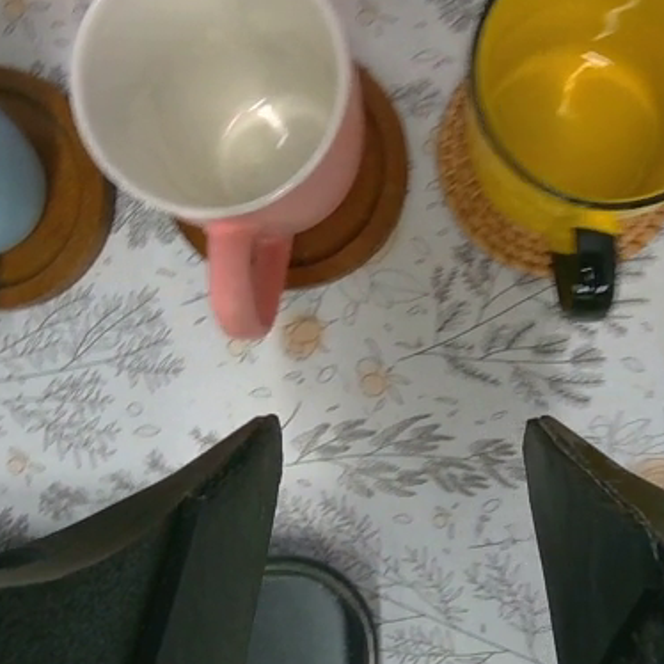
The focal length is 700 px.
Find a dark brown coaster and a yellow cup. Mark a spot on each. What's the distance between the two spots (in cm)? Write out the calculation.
Dark brown coaster: at (350, 237), depth ≈ 30.0 cm
Yellow cup: at (609, 80), depth ≈ 29.0 cm
Offset across the image ≈ 12.7 cm
Depth offset = 30.0 - 29.0 = 1.0 cm
Distance = sqrt(offset across the image^2 + depth offset^2) = sqrt(12.7^2 + 1.0^2) = 12.7 cm
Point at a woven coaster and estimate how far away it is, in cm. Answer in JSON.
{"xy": [499, 237], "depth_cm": 30.0}
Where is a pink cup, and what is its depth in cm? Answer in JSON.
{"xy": [219, 107], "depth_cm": 28.3}
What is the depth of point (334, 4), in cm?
30.9
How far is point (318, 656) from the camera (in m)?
0.311
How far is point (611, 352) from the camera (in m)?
0.305
